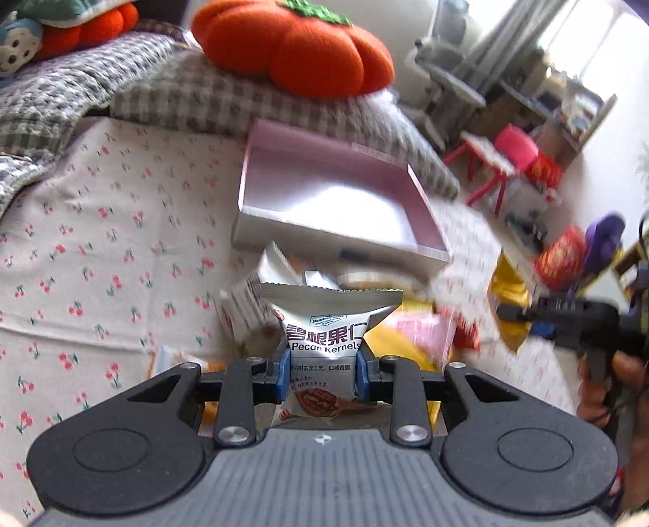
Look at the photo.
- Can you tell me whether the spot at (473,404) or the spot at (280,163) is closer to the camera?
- The spot at (473,404).
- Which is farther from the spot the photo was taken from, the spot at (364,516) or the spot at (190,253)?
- The spot at (190,253).
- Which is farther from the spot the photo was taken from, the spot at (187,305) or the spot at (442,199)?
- The spot at (442,199).
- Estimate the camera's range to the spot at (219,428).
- About 6.2 centimeters.
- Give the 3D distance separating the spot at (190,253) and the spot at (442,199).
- About 46.9 centimeters.
